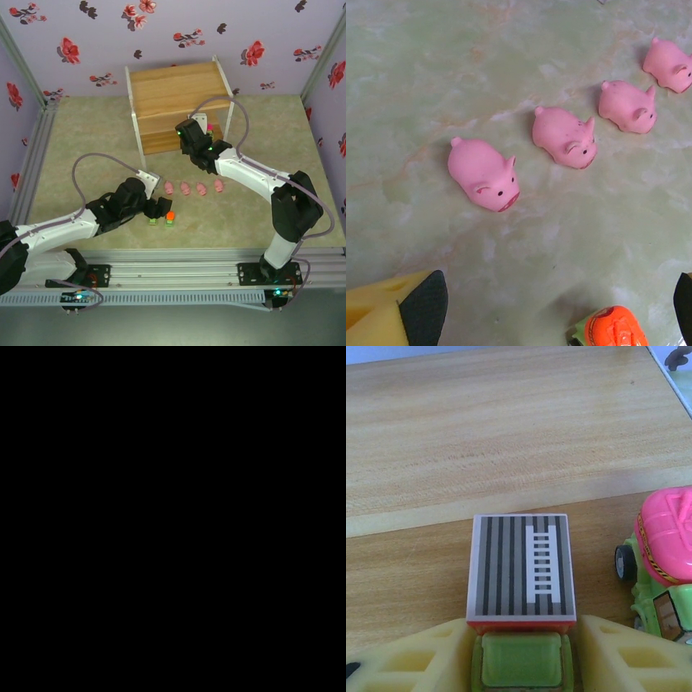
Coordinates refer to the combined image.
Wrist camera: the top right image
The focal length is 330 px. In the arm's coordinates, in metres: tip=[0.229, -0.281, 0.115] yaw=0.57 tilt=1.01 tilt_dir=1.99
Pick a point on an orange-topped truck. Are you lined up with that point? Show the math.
Orange-topped truck: pixel (612, 339)
Where the gripper would land, going straight down: (519, 299)
Offset right in the image: about 0.040 m
Offset up in the image: about -0.020 m
Image right, in the arm's axes = (cos(yaw), sin(yaw)) = (cos(0.57), sin(0.57)) = (0.842, 0.540)
Image up, in the arm's axes = (-sin(yaw), cos(yaw)) = (-0.540, 0.842)
Move = offset right * image right + offset up * image up = 0.040 * (0.842, 0.540) + (-0.020) * (-0.540, 0.842) = (0.044, 0.005) m
Goal = tip + move = (0.229, -0.281) + (0.044, 0.005) = (0.273, -0.276) m
Distance to move = sqrt(0.044^2 + 0.005^2) = 0.044 m
Lined up (within 0.02 m)? 0.044 >= 0.02, so no
